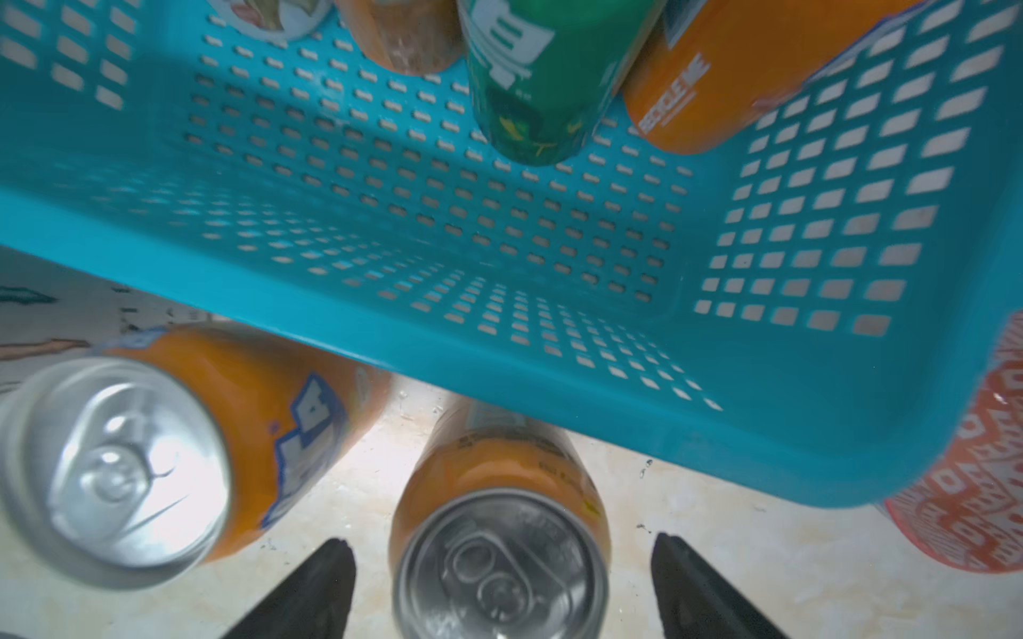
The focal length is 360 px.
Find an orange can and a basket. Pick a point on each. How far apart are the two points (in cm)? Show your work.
Orange can: at (498, 551), depth ≈ 8.8 cm
Basket: at (747, 307), depth ≈ 15.3 cm
Difference across the image ≈ 12.2 cm
Depth difference = 15.3 - 8.8 = 6.5 cm
Straight-line distance = sqrt(difference across the image^2 + depth difference^2) = sqrt(12.2^2 + 6.5^2) = 13.8 cm
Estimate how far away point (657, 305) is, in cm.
18.9
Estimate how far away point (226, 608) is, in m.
0.211
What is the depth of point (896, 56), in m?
0.123
